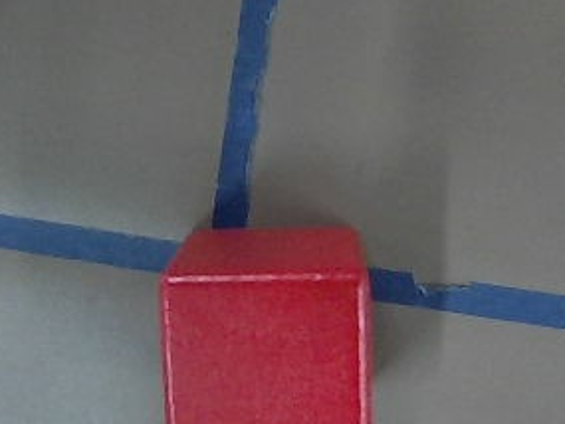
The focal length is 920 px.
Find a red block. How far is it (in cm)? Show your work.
Location: (266, 308)
Opposite edges: (164, 350), (370, 347)
Size in the image = sqrt((370 - 164)^2 + (350 - 347)^2) = 206 px
True size: about 4.8 cm
Depth = focal length * true size / size in the image = 920 * 4.8 / 206 = 21.4 cm
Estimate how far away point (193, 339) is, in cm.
21.3
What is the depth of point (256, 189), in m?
0.26
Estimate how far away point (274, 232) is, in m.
0.25
